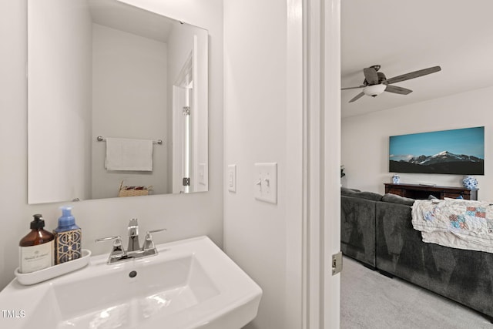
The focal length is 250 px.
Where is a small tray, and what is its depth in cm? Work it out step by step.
Pixel: (53, 270)
Opposite edges: (18, 281), (88, 259)
Apparent size = √((88 - 18)² + (281 - 259)²) = 73 px
Real size ≈ 21.8 cm
Depth = focal length × real size / apparent size = 250 × 21.8 / 73 = 74.7 cm
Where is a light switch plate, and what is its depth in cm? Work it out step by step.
Pixel: (266, 182)
Opposite edges: (264, 163), (266, 201)
Apparent size = √((266 - 264)² + (201 - 163)²) = 38 px
Real size ≈ 12.4 cm
Depth = focal length × real size / apparent size = 250 × 12.4 / 38 = 81.6 cm
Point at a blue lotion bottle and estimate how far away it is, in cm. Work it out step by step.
Pixel: (67, 237)
Opposite edges: (66, 261), (68, 206)
Apparent size = √((68 - 66)² + (261 - 206)²) = 55 px
Real size ≈ 17.5 cm
Depth = focal length × real size / apparent size = 250 × 17.5 / 55 = 79.5 cm
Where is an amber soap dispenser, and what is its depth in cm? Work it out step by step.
Pixel: (36, 247)
Opposite edges: (31, 271), (41, 215)
Apparent size = √((41 - 31)² + (271 - 215)²) = 57 px
Real size ≈ 16.5 cm
Depth = focal length × real size / apparent size = 250 × 16.5 / 57 = 72.4 cm
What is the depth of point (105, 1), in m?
0.946
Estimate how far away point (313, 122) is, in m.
0.670
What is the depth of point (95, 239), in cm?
90.2
